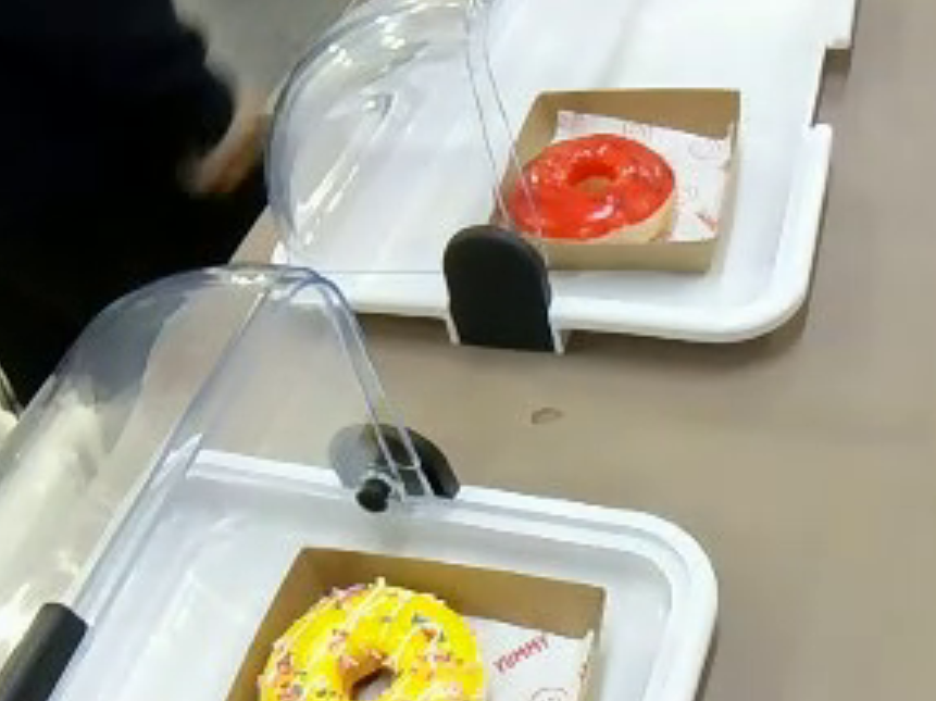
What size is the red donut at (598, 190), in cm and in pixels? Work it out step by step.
Real size ≈ 8.6 cm
Edge pixels: (520, 187), (673, 187)
Size in the image = 673 - 520 = 153 px
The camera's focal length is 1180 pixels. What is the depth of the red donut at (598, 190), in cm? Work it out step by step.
Depth = focal length × real size / size in the image = 1180 × 8.6 / 153 = 66.3 cm
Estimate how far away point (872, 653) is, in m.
0.48
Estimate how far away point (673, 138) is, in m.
0.70
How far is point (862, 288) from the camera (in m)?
0.61
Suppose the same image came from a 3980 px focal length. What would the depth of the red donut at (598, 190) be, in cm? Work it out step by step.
Depth = focal length × real size / size in the image = 3980 × 8.6 / 153 = 223.7 cm
